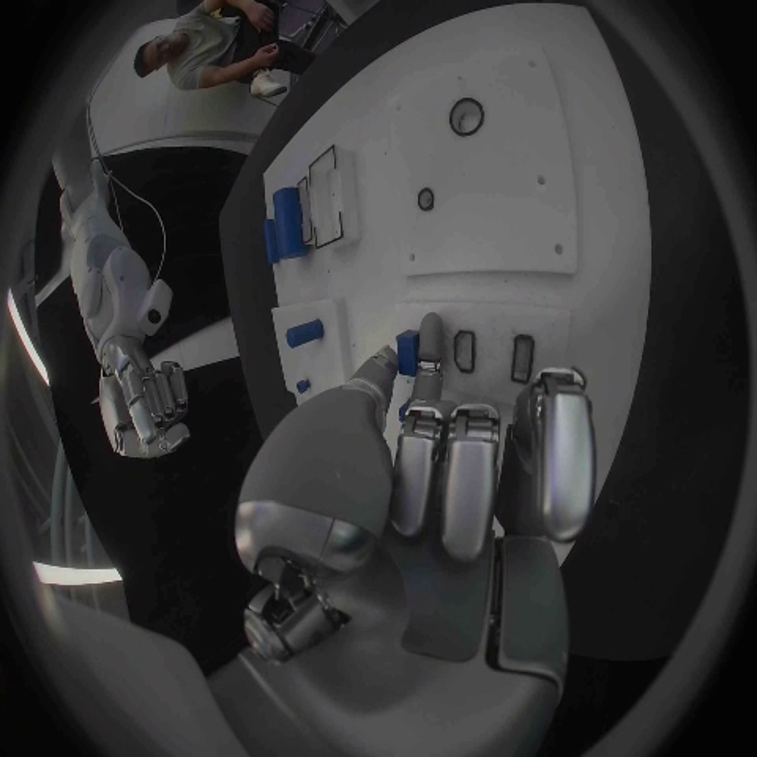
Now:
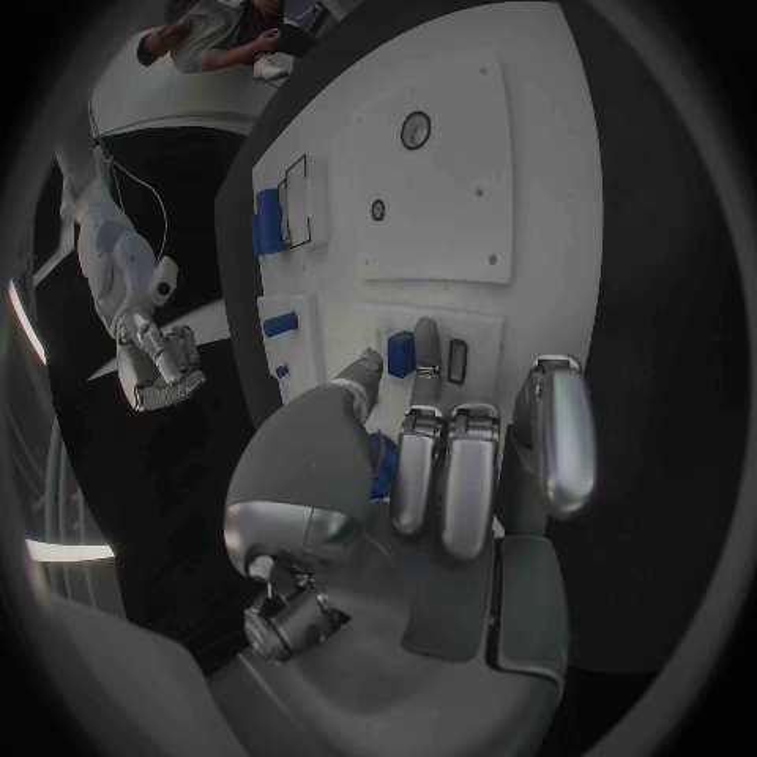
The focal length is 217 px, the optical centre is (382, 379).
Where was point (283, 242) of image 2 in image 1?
[304, 244]
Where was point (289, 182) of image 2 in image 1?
[313, 177]
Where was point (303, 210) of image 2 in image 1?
[329, 208]
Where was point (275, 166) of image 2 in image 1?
[293, 164]
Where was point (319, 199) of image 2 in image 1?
[350, 193]
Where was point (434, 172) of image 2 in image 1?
[491, 159]
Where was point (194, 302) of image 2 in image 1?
[199, 322]
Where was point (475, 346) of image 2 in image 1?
[542, 340]
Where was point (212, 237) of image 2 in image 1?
[215, 257]
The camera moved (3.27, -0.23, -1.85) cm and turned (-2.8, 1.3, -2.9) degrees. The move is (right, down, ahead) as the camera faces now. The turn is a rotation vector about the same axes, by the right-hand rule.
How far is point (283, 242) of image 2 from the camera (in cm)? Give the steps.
Match in image 1: (304, 244)
Lens distortion: too large to triangulate
Estimated depth ≈ 21.3 cm
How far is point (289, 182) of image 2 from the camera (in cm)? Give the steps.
Match in image 1: (313, 177)
Lens distortion: too large to triangulate
Estimated depth ≈ 17.0 cm
